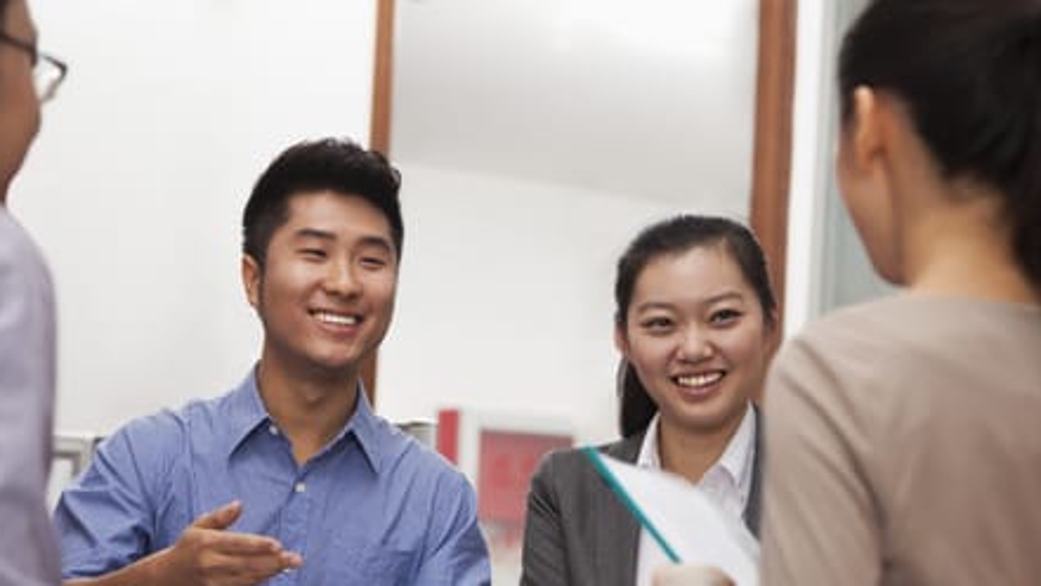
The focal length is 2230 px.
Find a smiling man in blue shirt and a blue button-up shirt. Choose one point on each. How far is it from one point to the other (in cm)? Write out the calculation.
Smiling man in blue shirt: at (286, 461), depth ~ 243.3 cm
Blue button-up shirt: at (315, 511), depth ~ 241.0 cm
Difference across the image ~ 6.3 cm
Depth difference = 243.3 - 241.0 = 2.3 cm
Distance = sqrt(difference across the image**2 + depth difference**2) = sqrt(6.3**2 + 2.3**2) = 6.7 cm
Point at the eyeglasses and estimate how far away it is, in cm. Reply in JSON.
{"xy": [38, 62], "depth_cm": 170.4}
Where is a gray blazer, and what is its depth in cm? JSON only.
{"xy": [596, 568], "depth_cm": 240.2}
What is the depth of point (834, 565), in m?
1.58
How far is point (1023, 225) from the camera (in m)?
1.63
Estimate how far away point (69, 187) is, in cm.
297.4
